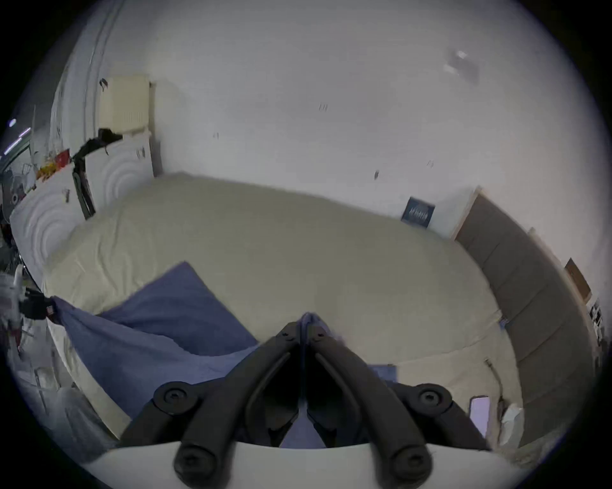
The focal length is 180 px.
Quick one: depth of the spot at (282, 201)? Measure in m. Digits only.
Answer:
0.822
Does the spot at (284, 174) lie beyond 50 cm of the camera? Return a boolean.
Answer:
true
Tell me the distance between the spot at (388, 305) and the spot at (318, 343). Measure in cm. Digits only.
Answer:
41.6
